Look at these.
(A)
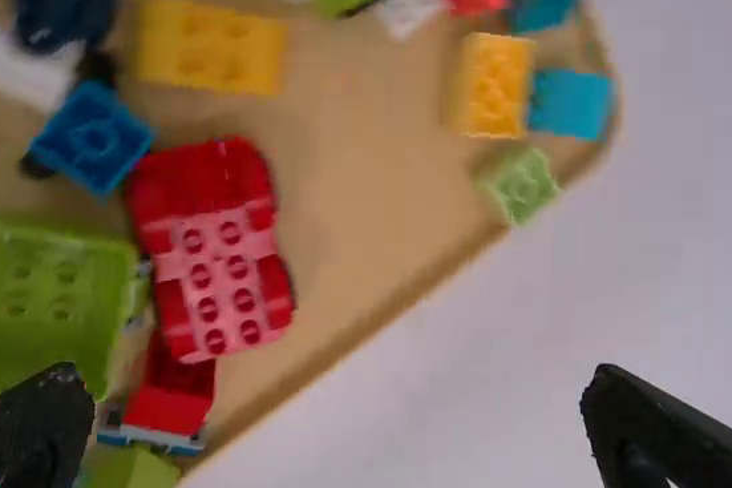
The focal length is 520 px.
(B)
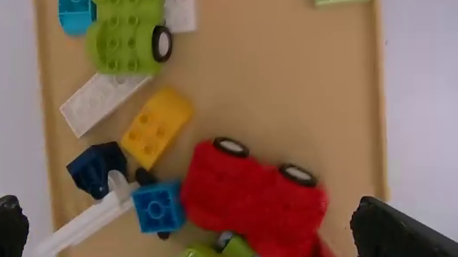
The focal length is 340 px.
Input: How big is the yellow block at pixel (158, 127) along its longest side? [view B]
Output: 2.4 in or so.
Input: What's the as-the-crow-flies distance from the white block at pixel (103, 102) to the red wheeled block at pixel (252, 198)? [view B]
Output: Somewhere around 5.4 in.
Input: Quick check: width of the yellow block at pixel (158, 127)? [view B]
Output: About 1.4 in across.
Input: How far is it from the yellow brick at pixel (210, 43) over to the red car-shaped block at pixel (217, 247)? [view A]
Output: Somewhere around 3.3 in.
